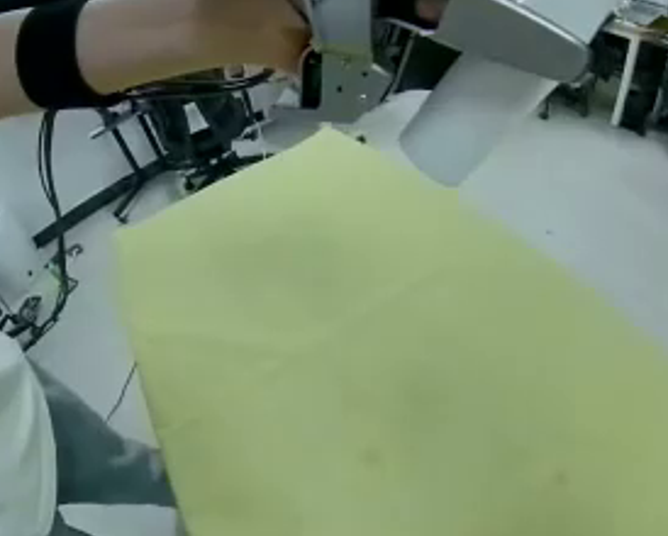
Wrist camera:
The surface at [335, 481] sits 325 millimeters from the camera.
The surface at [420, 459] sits 324 millimeters from the camera.
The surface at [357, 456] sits 340 millimeters from the camera.
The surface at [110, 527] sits 940 millimeters from the camera.
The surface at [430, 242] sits 558 millimeters from the camera.
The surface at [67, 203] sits 2535 millimeters from the camera.
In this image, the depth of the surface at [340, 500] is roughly 309 millimeters.
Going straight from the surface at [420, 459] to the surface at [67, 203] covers 3100 millimeters.
